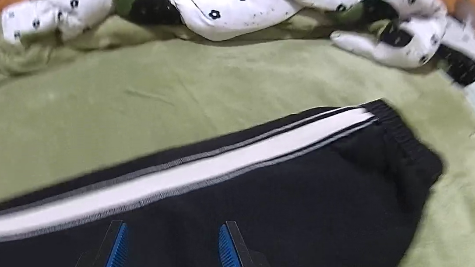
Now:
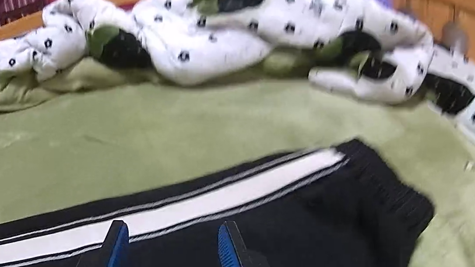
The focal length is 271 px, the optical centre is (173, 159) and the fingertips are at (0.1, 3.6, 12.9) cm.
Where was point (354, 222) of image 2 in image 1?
[381, 169]
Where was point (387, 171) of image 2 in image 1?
[407, 131]
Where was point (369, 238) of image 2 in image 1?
[392, 184]
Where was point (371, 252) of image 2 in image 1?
[394, 196]
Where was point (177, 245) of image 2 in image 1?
[222, 194]
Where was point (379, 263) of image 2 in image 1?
[400, 205]
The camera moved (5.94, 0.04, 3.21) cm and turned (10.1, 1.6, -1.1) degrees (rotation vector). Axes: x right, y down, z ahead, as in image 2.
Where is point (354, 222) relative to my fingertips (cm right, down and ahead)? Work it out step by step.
Same point in image 1: (381, 169)
Lens distortion: too large to triangulate
Depth: about 22.1 cm
Right of the camera: about 18.0 cm
Down from the camera: about 6.2 cm
Offset = (right, down, depth) - fingertips = (18.0, 6.2, 22.1) - (0.1, 3.6, 12.9) = (17.9, 2.6, 9.2) cm
Between the fingers? no
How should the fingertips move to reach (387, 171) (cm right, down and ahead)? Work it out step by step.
Same point in image 1: (407, 131)
Lens distortion: too large to triangulate
Depth: about 23.3 cm
Right of the camera: about 24.0 cm
Down from the camera: about 1.3 cm
Offset = (right, down, depth) - fingertips = (24.0, 1.3, 23.3) - (0.1, 3.6, 12.9) = (23.9, -2.3, 10.4) cm
Between the fingers? no
